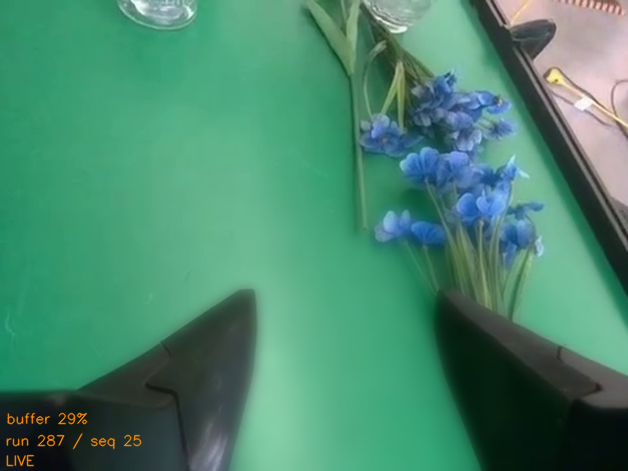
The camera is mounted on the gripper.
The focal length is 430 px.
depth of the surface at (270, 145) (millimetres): 328
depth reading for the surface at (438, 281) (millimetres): 312
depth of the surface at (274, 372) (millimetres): 246
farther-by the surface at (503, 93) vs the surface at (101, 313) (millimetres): 229
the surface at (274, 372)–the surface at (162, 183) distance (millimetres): 145
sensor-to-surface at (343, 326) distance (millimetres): 274
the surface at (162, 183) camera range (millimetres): 284
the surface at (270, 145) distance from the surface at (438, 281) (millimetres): 164
